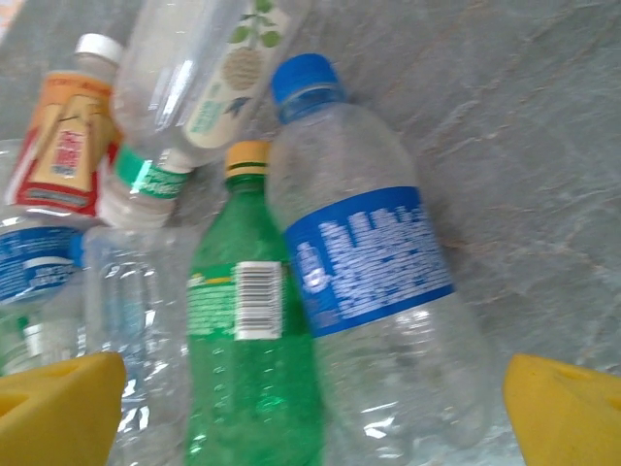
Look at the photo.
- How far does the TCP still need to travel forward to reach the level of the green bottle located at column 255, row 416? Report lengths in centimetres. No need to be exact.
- 3 centimetres.
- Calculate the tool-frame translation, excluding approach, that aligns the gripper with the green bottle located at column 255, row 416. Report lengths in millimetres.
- Left: 23 millimetres; down: 55 millimetres.
